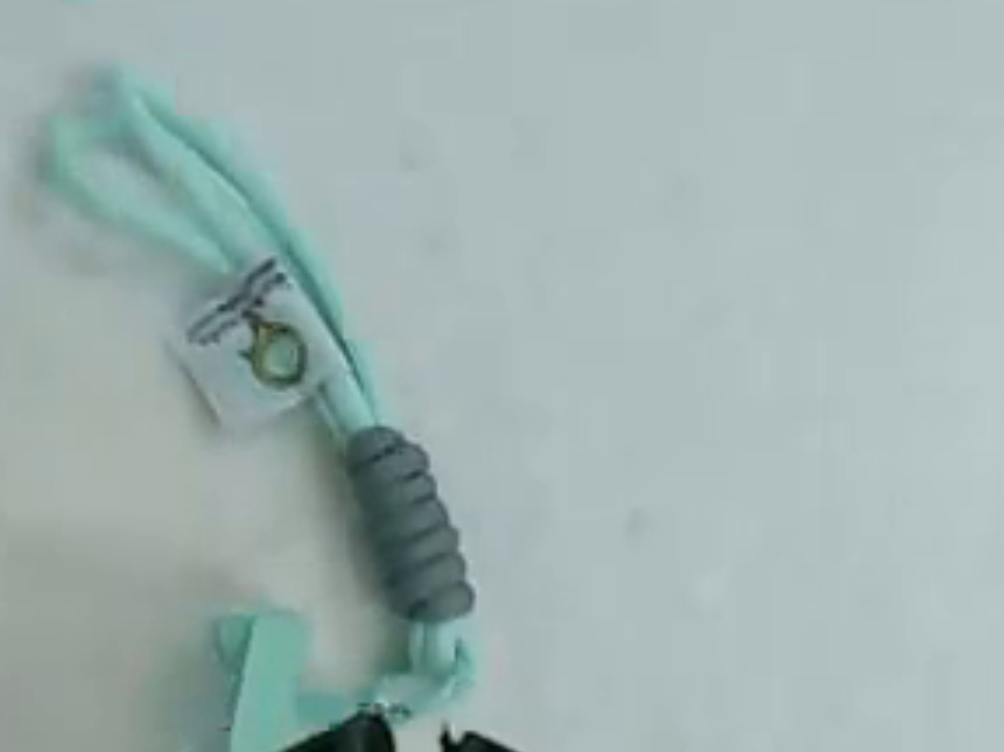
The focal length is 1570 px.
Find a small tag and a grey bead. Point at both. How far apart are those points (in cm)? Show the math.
Small tag: at (253, 334), depth ≈ 31.2 cm
Grey bead: at (411, 526), depth ≈ 30.4 cm
Offset across the image ≈ 4.9 cm
Depth offset = 31.2 - 30.4 = 0.8 cm
Distance = √(offset across the image² + depth offset²) = √(4.9² + 0.8²) = 5.0 cm
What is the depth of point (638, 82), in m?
0.331
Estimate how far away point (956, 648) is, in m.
0.320
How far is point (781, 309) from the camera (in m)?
0.328
